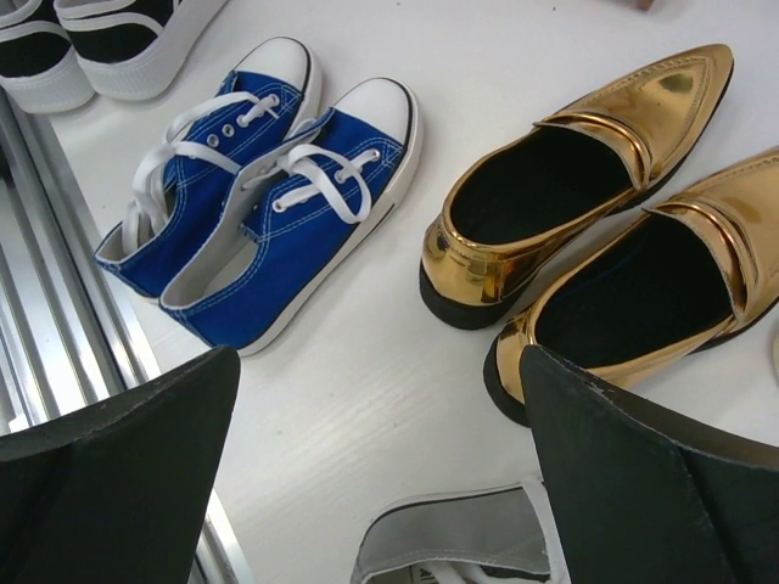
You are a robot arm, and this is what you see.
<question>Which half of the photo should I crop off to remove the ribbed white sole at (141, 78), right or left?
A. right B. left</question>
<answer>B</answer>
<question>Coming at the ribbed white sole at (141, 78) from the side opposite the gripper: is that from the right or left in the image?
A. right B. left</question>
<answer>B</answer>
